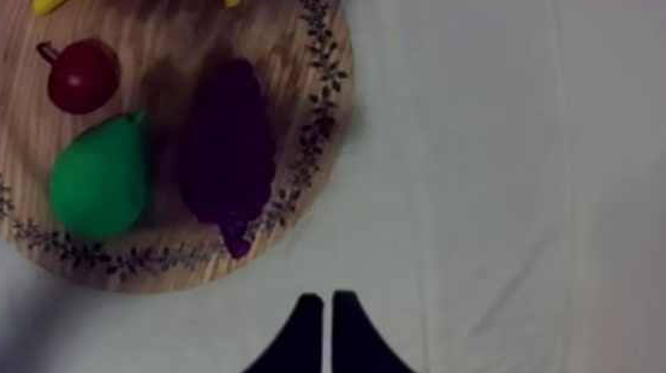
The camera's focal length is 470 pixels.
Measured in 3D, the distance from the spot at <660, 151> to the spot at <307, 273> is 13.4 in.
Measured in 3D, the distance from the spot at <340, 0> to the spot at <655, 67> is 11.3 in.
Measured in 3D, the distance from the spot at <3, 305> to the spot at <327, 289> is 10.3 in.
